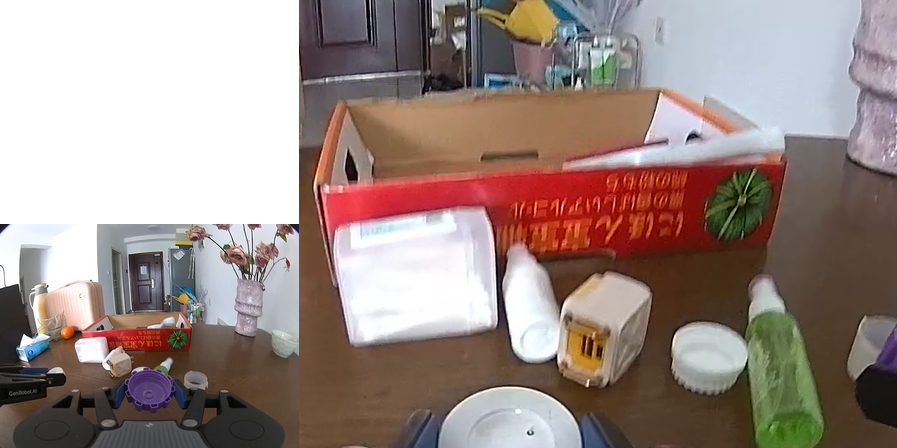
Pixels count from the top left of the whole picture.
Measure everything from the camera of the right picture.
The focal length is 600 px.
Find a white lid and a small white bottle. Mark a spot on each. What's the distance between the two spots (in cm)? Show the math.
White lid: at (707, 358), depth ≈ 29.1 cm
Small white bottle: at (529, 310), depth ≈ 30.9 cm
Offset in the image plane ≈ 9.4 cm
Depth offset = 30.9 - 29.1 = 1.8 cm
Distance = √(offset in the image plane² + depth offset²) = √(9.4² + 1.8²) = 9.6 cm
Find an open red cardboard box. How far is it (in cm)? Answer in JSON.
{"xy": [556, 219], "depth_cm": 38.2}
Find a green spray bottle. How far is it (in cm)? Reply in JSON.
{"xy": [780, 377], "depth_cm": 25.9}
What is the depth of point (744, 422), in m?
0.271
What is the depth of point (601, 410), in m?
0.281
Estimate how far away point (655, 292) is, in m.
0.373
